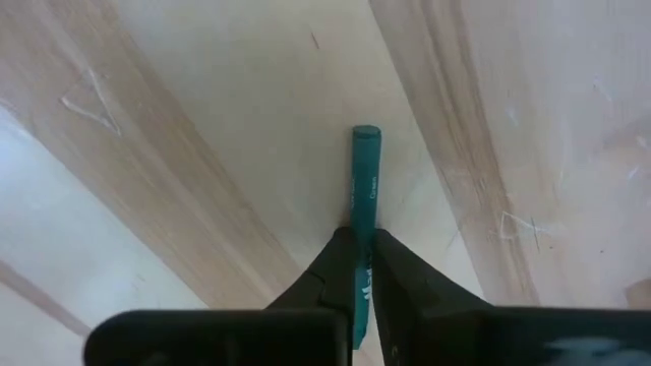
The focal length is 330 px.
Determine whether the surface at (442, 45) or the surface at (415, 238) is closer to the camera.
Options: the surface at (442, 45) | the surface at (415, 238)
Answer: the surface at (442, 45)
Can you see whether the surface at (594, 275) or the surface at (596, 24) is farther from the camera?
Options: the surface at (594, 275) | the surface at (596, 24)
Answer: the surface at (594, 275)
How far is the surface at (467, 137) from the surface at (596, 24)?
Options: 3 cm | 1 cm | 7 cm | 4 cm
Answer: 4 cm
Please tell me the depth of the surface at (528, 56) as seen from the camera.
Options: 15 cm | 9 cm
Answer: 9 cm
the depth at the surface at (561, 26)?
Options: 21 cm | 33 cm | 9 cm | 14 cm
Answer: 9 cm
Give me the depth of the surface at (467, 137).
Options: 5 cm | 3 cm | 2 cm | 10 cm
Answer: 10 cm
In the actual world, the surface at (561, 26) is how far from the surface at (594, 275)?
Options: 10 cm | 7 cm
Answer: 10 cm
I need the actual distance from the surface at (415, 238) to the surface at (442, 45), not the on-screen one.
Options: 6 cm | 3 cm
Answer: 6 cm
